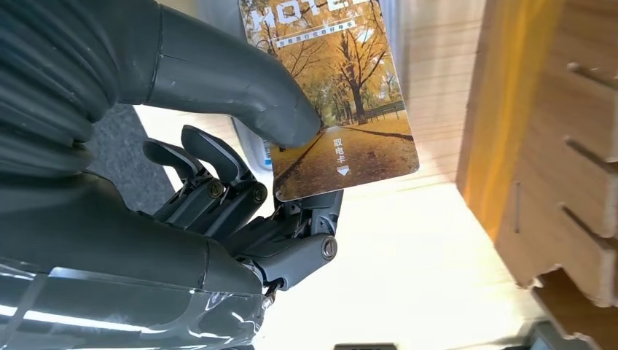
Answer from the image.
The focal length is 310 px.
<question>From the camera, how far is the spot at pixel x=381, y=300 (centimeters)? Return JSON.</question>
<answer>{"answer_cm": 30.8}</answer>
<question>Give me the direct distance from the spot at pixel x=527, y=40 to the spot at pixel x=235, y=181. Give it in centimeters. Return JSON.</question>
<answer>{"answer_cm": 15.1}</answer>
<question>Is it the case that the spot at pixel x=142, y=161 is closer to the camera than the spot at pixel x=545, y=116? Return JSON.</question>
<answer>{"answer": false}</answer>
<question>What is the distance between the camera and the spot at pixel x=425, y=80 (centimeters)? Return JSON.</question>
<answer>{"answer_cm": 19.7}</answer>
<question>Is the spot at pixel x=481, y=242 more remote from the camera than the spot at pixel x=235, y=181? Return JSON.</question>
<answer>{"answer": true}</answer>
<question>So how far away from us is the spot at pixel x=527, y=40 in this picture (centimeters)? Return JSON.</question>
<answer>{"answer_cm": 13.9}</answer>
<question>If you measured straight from the spot at pixel x=381, y=300 to the spot at pixel x=425, y=80 with a ruler, what would you get (centimeters)? Return JSON.</question>
<answer>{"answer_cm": 21.3}</answer>
